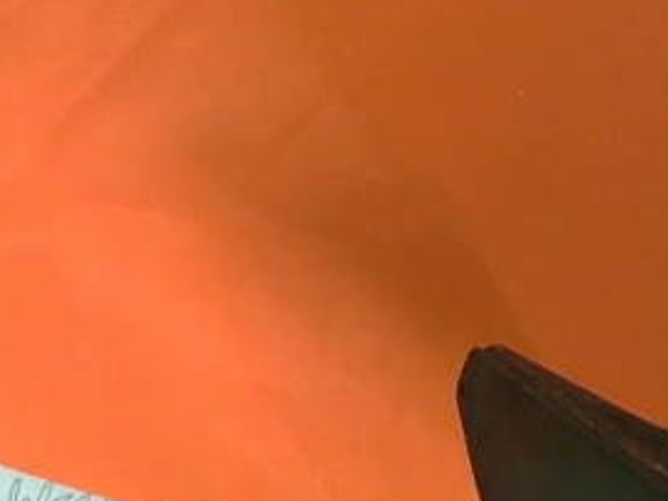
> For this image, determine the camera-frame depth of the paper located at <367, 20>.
Approx. 23.2 centimetres
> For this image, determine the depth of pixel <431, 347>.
Approx. 24.0 centimetres
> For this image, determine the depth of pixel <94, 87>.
Approx. 23.2 centimetres
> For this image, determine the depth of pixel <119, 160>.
Approx. 23.3 centimetres
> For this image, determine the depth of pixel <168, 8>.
Approx. 23.1 centimetres
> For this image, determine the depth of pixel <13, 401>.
Approx. 23.8 centimetres
